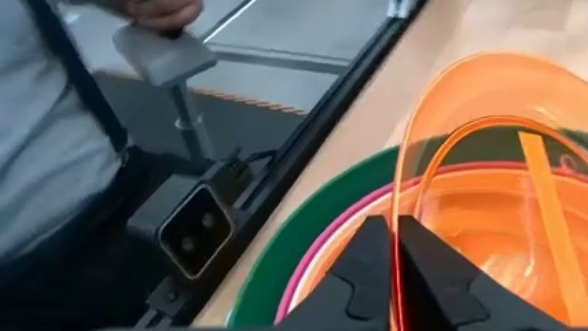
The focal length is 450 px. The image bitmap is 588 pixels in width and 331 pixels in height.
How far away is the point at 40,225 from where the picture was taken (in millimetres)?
373

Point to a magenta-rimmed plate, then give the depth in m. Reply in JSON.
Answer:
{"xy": [319, 247], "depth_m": 0.225}

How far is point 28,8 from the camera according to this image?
0.398 meters

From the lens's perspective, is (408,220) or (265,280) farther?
(265,280)

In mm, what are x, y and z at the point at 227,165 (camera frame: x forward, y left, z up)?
(277, 39, 0)

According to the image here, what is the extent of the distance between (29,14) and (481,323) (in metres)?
0.444

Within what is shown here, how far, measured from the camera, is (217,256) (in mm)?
258

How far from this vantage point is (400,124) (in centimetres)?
33.3

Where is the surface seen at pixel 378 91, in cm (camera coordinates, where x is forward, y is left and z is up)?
(37.2, -7.2, 6.3)

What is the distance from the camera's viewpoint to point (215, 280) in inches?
10.23

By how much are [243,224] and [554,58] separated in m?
0.278

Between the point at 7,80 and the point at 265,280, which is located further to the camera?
the point at 7,80

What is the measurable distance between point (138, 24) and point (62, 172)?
21.4 centimetres

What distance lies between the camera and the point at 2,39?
384 mm

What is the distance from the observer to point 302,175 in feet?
1.044

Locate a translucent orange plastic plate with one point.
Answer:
(554, 227)

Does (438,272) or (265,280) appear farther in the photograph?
(265,280)

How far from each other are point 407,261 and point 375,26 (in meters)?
0.422

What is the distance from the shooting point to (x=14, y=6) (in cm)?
39.1
